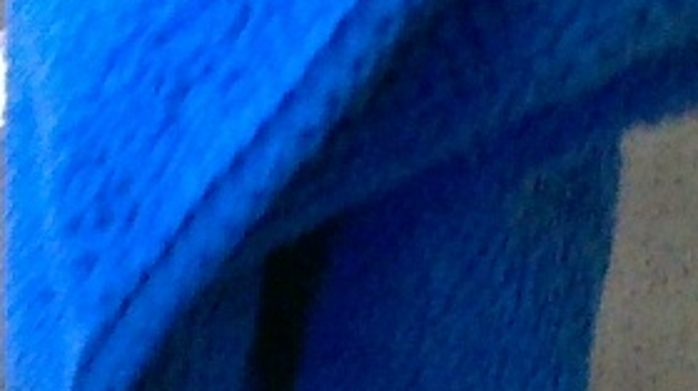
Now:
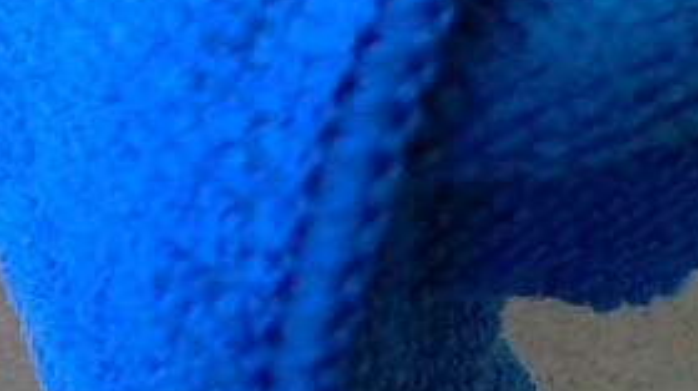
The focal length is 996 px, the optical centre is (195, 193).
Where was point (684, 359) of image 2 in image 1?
out of view
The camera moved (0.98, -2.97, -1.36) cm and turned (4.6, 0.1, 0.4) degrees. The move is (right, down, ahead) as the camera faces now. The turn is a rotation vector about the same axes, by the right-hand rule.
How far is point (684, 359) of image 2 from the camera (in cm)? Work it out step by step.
Same point in image 1: out of view, so can't triangulate
Estimated depth ~ 47.5 cm
